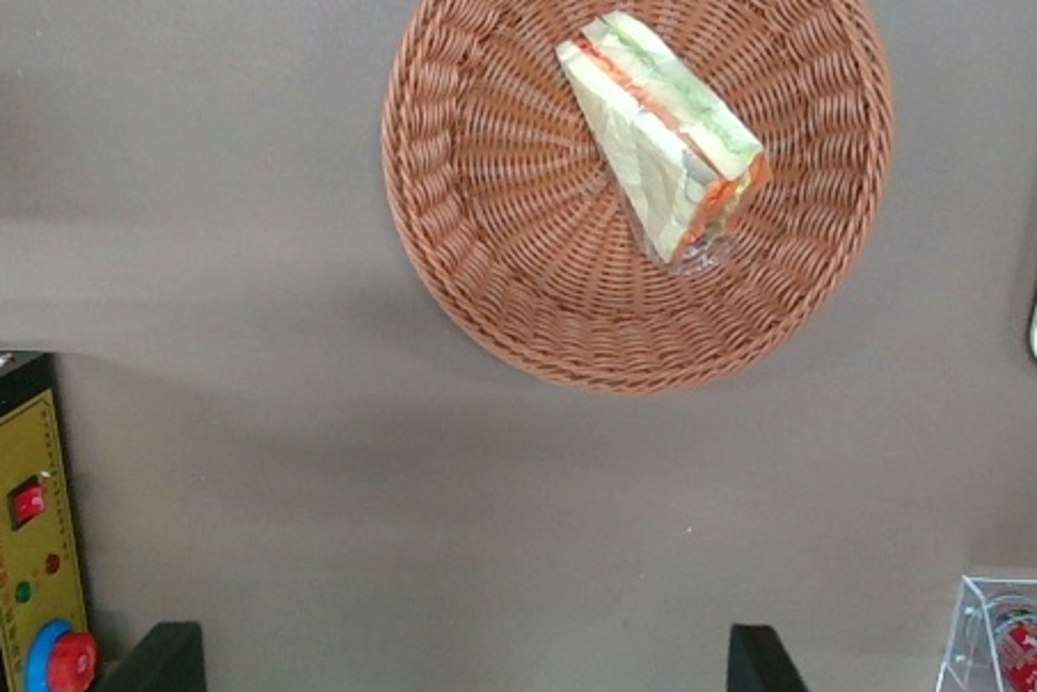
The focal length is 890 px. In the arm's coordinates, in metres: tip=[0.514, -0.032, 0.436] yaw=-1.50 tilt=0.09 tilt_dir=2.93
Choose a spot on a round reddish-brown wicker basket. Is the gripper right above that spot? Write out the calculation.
Round reddish-brown wicker basket: pixel (488, 250)
Going straight down, the gripper lands at: (533, 267)
Error right in the image ≈ -0.029 m
Error up in the image ≈ 0.012 m
Image right, in the arm's axes = (cos(yaw), sin(yaw)) = (cos(-1.50), sin(-1.50)) = (0.071, -0.997)
Image up, in the arm's axes = (-sin(yaw), cos(yaw)) = (0.997, 0.071)
Move = error right × image right + error up × image up = -0.029 × (0.071, -0.997) + 0.012 × (0.997, 0.071) = (0.010, 0.030) m
New position = tip + move = (0.514, -0.032) + (0.010, 0.030) = (0.524, -0.002) m
Distance to move = √(0.010² + 0.030²) = 0.032 m
Lined up (within 0.02 m)? 0.032 ≥ 0.02, so no
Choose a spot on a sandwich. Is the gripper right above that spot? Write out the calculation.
Sandwich: pixel (660, 136)
Going straight down, the gripper lands at: (533, 267)
Error right in the image ≈ 0.068 m
Error up in the image ≈ 0.083 m
Image right, in the arm's axes = (cos(yaw), sin(yaw)) = (cos(-1.50), sin(-1.50)) = (0.071, -0.997)
Image up, in the arm's axes = (-sin(yaw), cos(yaw)) = (0.997, 0.071)
Move = error right × image right + error up × image up = 0.068 × (0.071, -0.997) + 0.083 × (0.997, 0.071) = (0.088, -0.062) m
New position = tip + move = (0.514, -0.032) + (0.088, -0.062) = (0.602, -0.094) m
Distance to move = √(0.088² + (-0.062)²) = 0.108 m
Lined up (within 0.02 m)? 0.108 ≥ 0.02, so no
